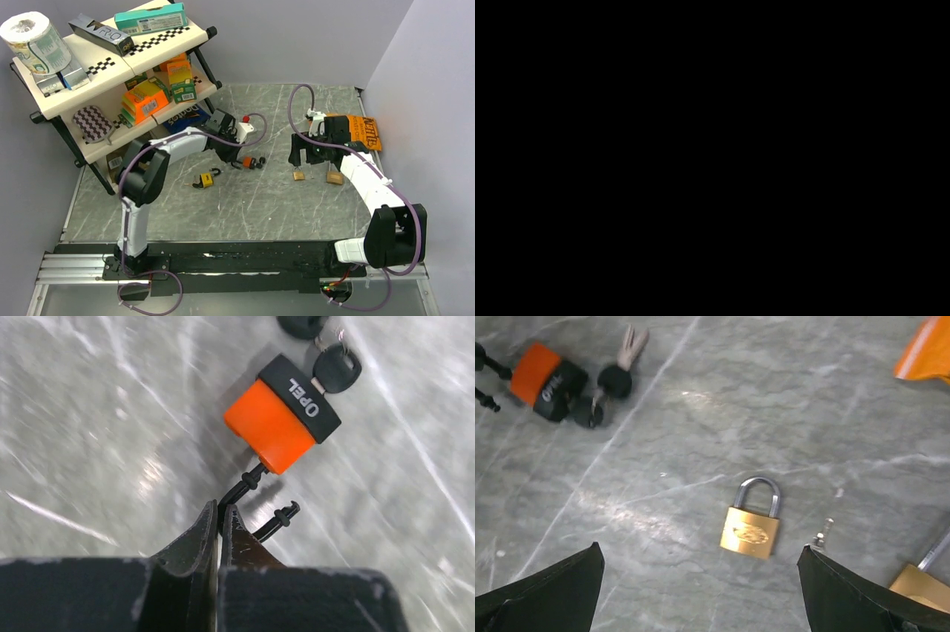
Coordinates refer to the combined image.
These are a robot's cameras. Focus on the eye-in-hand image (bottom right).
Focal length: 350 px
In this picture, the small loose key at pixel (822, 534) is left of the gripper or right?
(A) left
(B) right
B

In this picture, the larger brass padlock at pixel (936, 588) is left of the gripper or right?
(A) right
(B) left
A

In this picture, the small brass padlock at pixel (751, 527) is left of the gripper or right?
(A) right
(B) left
A

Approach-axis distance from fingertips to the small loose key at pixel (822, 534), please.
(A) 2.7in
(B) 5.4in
A

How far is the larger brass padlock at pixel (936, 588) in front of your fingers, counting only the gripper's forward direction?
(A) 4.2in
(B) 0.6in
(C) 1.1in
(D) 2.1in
C

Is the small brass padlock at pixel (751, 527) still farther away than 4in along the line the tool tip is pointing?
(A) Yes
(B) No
B

